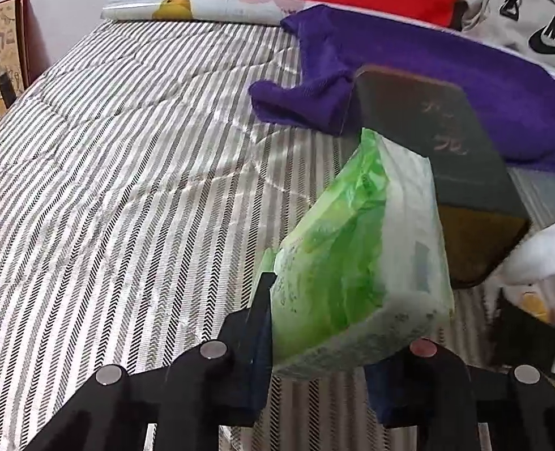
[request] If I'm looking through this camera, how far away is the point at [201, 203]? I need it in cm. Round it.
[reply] 20 cm.
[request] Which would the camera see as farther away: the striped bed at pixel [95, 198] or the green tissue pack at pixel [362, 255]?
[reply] The striped bed.
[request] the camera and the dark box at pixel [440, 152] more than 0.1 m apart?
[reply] Yep.
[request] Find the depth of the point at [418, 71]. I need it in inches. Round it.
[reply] 13 in.
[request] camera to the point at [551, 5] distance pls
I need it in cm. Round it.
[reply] 33 cm.
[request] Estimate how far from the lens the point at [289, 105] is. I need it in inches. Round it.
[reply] 9 in.
